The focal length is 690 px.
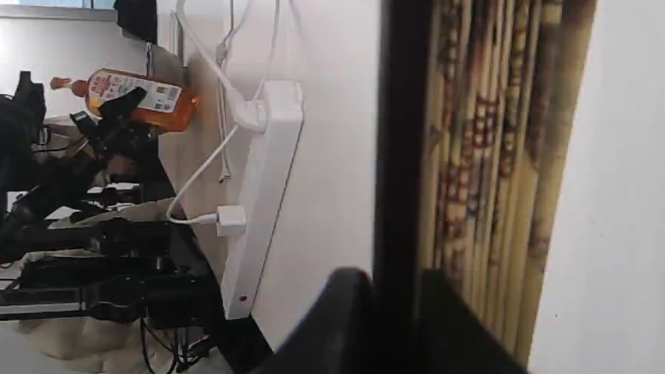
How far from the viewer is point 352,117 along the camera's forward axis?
52.8cm

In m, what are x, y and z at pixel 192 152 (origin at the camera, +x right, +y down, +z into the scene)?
(-0.285, -0.072, 1.430)

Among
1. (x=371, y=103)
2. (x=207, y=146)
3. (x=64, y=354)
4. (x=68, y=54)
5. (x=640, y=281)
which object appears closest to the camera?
(x=640, y=281)

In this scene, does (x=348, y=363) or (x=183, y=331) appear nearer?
(x=348, y=363)

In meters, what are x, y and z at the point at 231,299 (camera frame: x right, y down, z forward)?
(-0.128, 0.143, 0.902)

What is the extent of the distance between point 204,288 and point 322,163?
2.308 ft

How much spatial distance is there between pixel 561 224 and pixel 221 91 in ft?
2.85

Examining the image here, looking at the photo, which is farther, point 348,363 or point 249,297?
point 249,297

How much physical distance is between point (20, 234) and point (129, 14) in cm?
199.3

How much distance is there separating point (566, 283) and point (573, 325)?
17mm

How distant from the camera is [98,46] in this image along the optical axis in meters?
3.43

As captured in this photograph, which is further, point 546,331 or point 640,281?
point 546,331

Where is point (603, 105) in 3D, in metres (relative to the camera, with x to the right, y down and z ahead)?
(0.104, -0.031, 0.256)

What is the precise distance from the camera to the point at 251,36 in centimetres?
85.9

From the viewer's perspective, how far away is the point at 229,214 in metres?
0.80

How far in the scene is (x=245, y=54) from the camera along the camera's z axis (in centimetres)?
89.5

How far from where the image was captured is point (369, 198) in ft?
1.65

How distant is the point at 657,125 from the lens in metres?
0.23

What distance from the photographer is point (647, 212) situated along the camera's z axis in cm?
23.8

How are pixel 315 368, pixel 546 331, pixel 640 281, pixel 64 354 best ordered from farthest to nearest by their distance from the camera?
pixel 64 354, pixel 546 331, pixel 640 281, pixel 315 368

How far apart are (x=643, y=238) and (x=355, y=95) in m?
0.30

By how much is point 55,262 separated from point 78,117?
26.2cm

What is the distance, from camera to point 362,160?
51.1 centimetres
